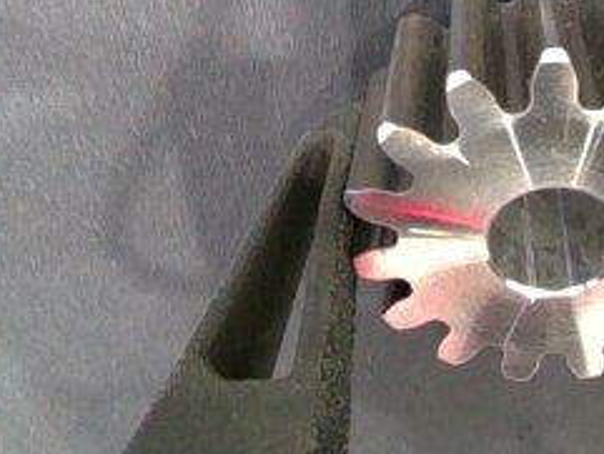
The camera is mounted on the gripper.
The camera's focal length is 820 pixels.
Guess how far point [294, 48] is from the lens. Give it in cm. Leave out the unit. 12.8
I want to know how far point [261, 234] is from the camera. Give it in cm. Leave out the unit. 9.5
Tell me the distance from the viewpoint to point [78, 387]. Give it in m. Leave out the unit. 0.184
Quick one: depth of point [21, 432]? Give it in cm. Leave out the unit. 19.6
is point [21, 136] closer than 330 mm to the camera yes
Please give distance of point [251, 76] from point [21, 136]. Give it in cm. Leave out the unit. 4.2
